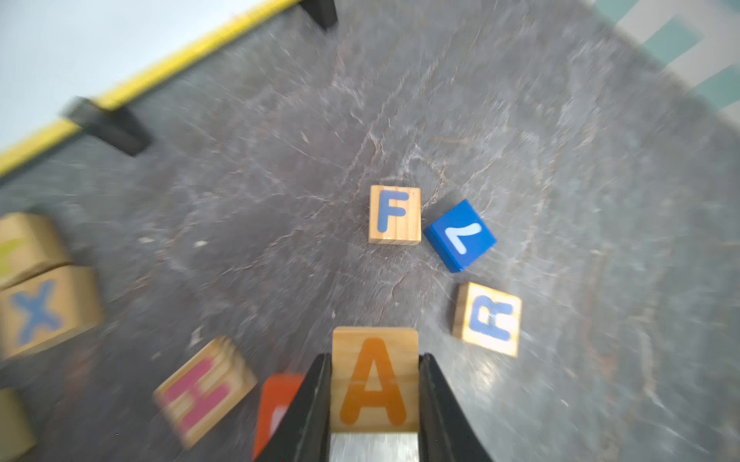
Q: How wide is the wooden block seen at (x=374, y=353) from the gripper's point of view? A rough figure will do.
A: Approx. 3 centimeters
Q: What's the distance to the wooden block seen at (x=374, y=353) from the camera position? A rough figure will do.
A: Approx. 8 centimeters
